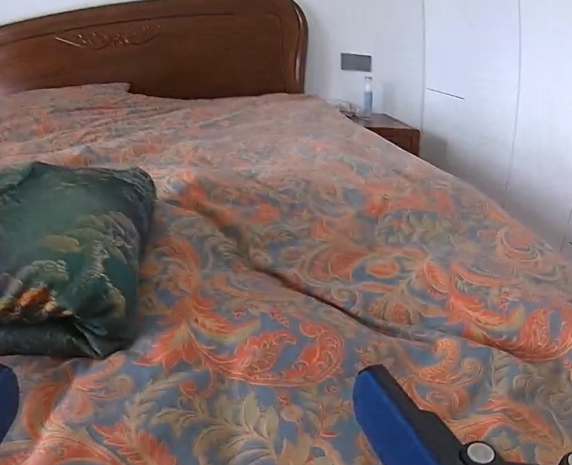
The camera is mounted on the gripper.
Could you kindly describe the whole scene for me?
The photo shows a bedroom with a large bed covered in a patterned orange and blue-grey spread. A green fabric bundle lies on the left, and a carved wooden headboard stands at the back. Beside the bed is a small wooden nightstand with a bottle on it, near white walls and panels, and blue gripper tips show at the bottom edge.
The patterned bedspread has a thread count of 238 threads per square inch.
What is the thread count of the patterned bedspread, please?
238 threads per square inch
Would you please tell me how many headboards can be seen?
There is one headboard.
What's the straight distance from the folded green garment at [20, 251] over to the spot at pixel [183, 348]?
16.4 cm
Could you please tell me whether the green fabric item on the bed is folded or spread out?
The green fabric item is folded.
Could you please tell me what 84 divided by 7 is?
It is 12.
